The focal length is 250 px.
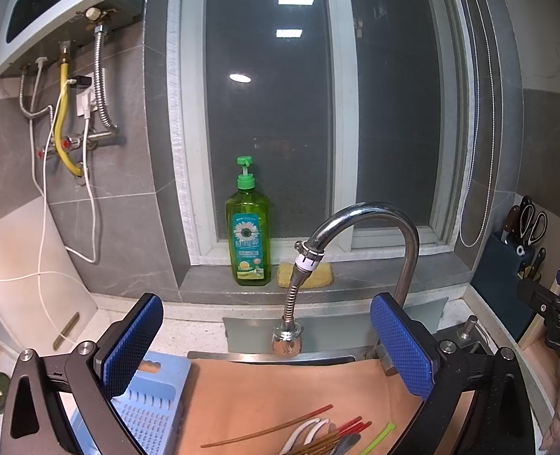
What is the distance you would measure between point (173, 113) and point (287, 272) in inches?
17.89

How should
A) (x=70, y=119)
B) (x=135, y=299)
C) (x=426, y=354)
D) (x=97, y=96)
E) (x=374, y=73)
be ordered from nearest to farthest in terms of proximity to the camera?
(x=426, y=354), (x=97, y=96), (x=70, y=119), (x=374, y=73), (x=135, y=299)

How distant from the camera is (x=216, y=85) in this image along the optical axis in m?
0.48

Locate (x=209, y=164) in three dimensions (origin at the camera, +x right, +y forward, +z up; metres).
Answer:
(-0.165, 0.549, 0.148)

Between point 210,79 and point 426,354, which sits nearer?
point 426,354

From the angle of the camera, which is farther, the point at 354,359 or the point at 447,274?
the point at 447,274

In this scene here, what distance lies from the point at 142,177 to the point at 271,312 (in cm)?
39.6

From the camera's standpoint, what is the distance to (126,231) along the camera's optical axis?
469 millimetres

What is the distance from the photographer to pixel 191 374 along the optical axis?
1.290 ft

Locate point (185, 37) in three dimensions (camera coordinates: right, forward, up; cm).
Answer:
(-21.0, 40.9, 43.6)

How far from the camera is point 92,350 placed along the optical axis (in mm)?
60

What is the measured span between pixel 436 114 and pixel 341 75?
1.004ft

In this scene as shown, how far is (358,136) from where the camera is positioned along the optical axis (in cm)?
52.8

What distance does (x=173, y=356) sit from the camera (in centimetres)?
37.2

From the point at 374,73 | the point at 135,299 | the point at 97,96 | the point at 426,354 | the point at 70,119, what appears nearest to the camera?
the point at 426,354

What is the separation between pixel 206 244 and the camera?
24.76 inches

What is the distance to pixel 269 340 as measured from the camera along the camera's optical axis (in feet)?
1.53

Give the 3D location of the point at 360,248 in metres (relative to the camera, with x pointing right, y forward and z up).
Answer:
(0.225, 0.660, -0.058)

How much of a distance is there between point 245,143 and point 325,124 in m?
0.19

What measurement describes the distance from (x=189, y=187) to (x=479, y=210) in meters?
0.78

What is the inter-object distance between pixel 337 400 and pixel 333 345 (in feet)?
0.48

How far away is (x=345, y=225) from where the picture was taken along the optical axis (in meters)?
0.29
